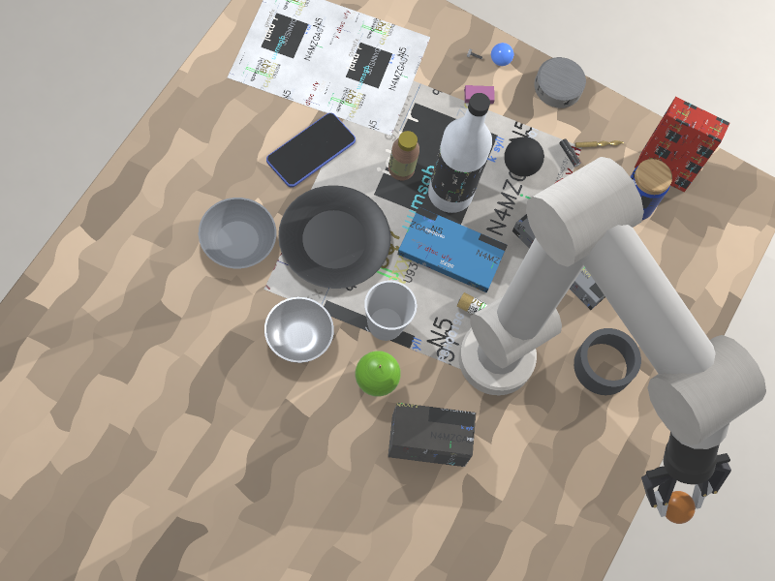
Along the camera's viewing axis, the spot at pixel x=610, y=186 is 4.5 ft out.
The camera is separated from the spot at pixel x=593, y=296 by 6.5 ft.
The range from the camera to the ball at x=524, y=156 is 6.6 ft.
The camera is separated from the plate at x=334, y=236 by 6.6 ft.
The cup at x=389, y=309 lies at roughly 6.4 ft from the camera.
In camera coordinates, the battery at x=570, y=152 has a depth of 6.8 ft.
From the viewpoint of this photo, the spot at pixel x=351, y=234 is 6.6 ft away.
